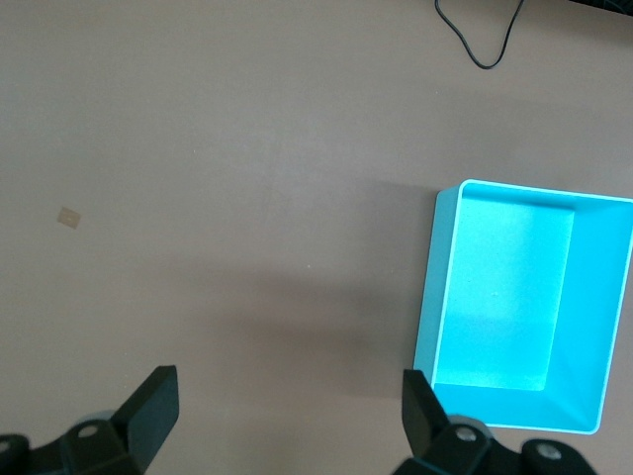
Please tell me the depth of the surface at (310,288) as seen from the camera. Use inches. Tell me briefly.
The estimated depth of the surface at (310,288) from the camera is 23 inches.
Depth to the surface at (68,361), please. Use inches. Tell me briefly.
The range from the camera to the surface at (68,361) is 22 inches.
Give me the direct distance from the surface at (434,194) to the surface at (18,61). Use inches. Tell me briefly.
The surface at (434,194) and the surface at (18,61) are 25 inches apart.
So how far is the surface at (574,384) from the surface at (68,361)? Use inches. Tell me briefly.
The distance separating the surface at (574,384) and the surface at (68,361) is roughly 29 inches.
Let me know the depth of the surface at (302,19). Use inches. Tell me briefly.
From the viewpoint of this photo, the surface at (302,19) is 22 inches away.
Can you tell how far the surface at (434,194) is from the camera? Use inches. Tell me briefly.
In this image, the depth of the surface at (434,194) is roughly 23 inches.
Quick check: how far is the surface at (310,288) from the surface at (302,19)? Use inches. Tell me briefly.
The straight-line distance between the surface at (310,288) and the surface at (302,19) is 15 inches.
What's the depth of the surface at (574,384) in this frame? Use inches. Tell me briefly.
In camera coordinates, the surface at (574,384) has a depth of 22 inches.
